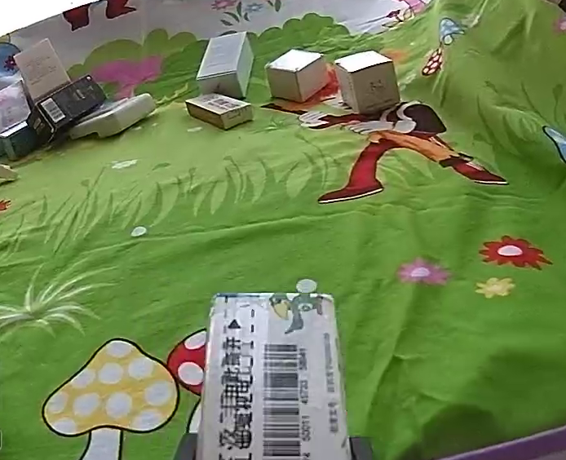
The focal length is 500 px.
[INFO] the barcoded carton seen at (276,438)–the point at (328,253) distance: 6 inches
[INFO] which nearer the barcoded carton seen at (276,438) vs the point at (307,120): The barcoded carton seen at (276,438)
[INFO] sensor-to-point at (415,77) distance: 17 inches
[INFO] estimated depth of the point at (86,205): 14 inches
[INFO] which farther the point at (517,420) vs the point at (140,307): The point at (140,307)
